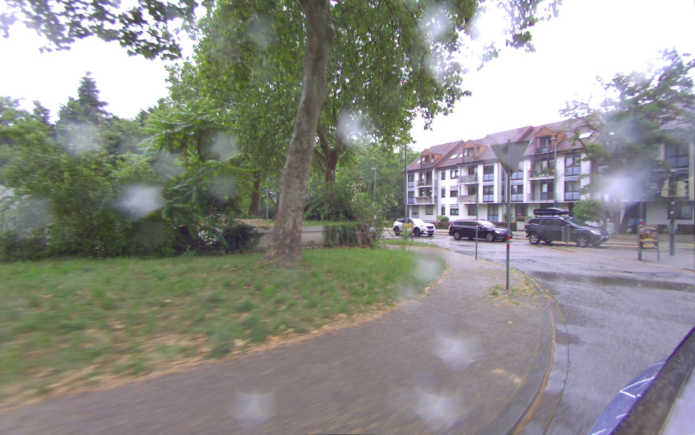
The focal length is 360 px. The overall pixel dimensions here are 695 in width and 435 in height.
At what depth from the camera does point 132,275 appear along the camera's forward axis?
6889 mm

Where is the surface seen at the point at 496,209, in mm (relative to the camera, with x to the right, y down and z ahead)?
(20769, -464, 48457)

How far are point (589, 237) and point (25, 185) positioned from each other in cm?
2421

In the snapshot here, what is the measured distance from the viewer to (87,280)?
20.5 ft

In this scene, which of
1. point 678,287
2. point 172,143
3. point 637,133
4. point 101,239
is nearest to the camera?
point 678,287

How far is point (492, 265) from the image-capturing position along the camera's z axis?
11.9m

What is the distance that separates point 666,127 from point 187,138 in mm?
37030

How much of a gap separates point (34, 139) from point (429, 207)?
54468 mm

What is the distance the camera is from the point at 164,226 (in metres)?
11.6

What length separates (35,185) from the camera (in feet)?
30.1

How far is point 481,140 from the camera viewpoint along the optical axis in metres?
51.3

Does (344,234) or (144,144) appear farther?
(344,234)

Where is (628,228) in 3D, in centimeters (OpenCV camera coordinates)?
(2554, 128, 3211)

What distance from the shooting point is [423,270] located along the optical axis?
9.43 m

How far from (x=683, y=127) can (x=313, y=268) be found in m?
36.6

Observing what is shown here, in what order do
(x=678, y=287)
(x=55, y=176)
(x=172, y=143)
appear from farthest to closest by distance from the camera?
1. (x=172, y=143)
2. (x=55, y=176)
3. (x=678, y=287)

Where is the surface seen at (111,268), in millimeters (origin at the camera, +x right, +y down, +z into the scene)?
(-5024, 1147, 7800)

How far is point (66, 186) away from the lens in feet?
32.4

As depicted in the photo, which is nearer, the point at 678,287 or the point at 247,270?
the point at 247,270

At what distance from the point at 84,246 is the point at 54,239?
2.60 feet

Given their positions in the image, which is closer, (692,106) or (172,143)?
(172,143)

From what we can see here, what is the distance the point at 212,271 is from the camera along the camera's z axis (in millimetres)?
7227

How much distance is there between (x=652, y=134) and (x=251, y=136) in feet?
99.2
